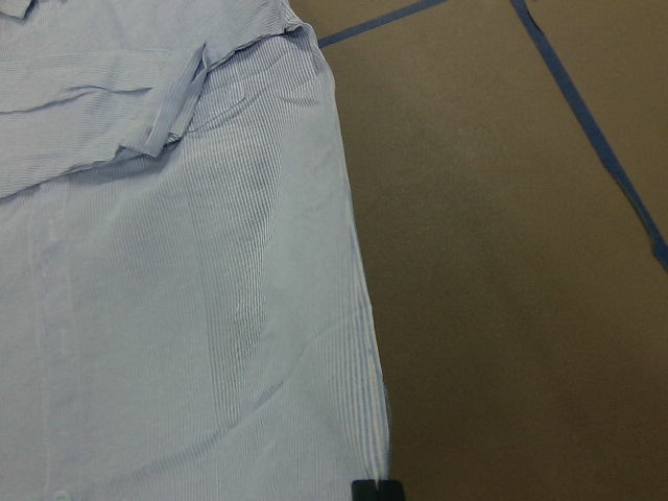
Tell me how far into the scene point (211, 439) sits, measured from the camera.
Approx. 30.5 cm
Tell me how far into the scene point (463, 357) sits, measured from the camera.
Approx. 29.2 cm
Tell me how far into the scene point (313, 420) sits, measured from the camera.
Approx. 26.7 cm
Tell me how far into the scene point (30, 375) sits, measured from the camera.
Approx. 35.5 cm
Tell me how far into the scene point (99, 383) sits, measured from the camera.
Approx. 33.9 cm
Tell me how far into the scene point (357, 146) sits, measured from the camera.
Approx. 36.6 cm
